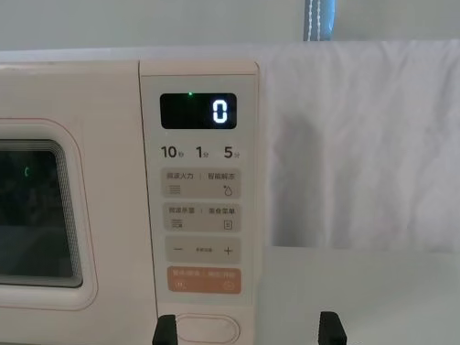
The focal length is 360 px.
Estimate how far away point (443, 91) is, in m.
0.551
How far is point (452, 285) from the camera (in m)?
0.445
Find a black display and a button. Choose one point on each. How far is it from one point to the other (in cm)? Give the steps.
Black display: at (187, 110), depth ≈ 24.7 cm
Button: at (208, 329), depth ≈ 30.3 cm
Gap across the image ≈ 17.1 cm
Depth gap = 30.3 - 24.7 = 5.6 cm
Distance = √(gap across the image² + depth gap²) = √(17.1² + 5.6²) = 18.0 cm
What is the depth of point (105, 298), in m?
0.302
